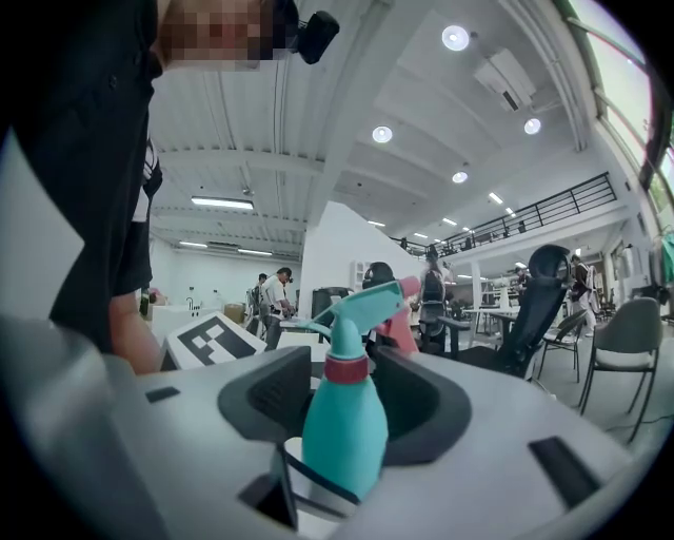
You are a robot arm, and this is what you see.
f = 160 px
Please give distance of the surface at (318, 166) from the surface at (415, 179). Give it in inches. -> 134.0 in
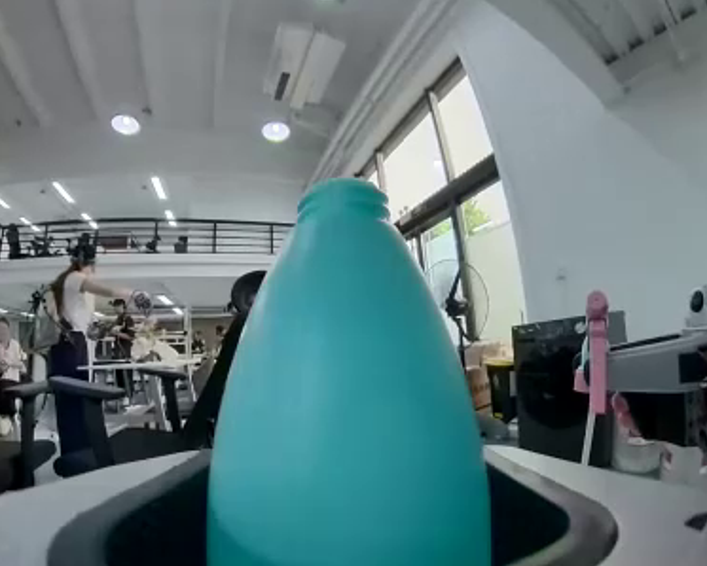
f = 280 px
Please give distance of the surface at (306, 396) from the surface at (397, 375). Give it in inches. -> 1.0 in
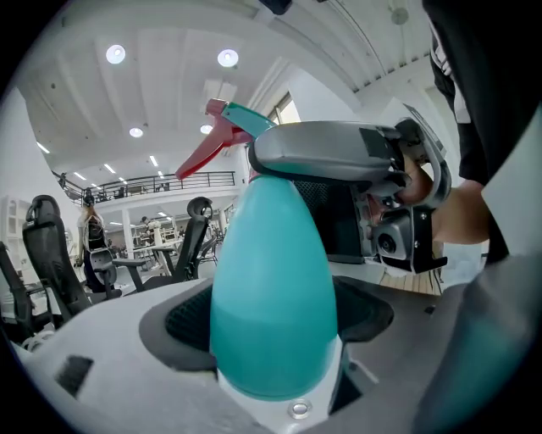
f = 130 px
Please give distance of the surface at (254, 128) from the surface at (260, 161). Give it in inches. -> 2.8 in
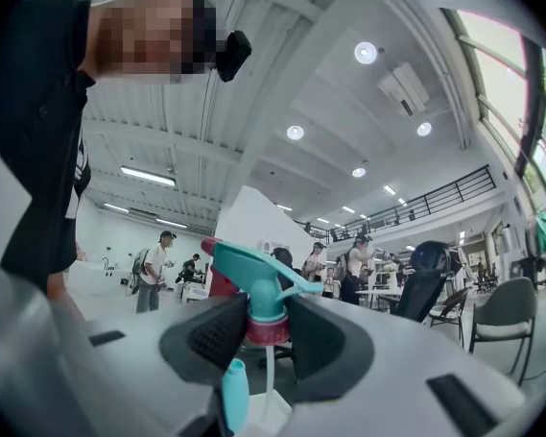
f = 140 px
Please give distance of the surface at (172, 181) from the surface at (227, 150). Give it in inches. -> 51.4 in
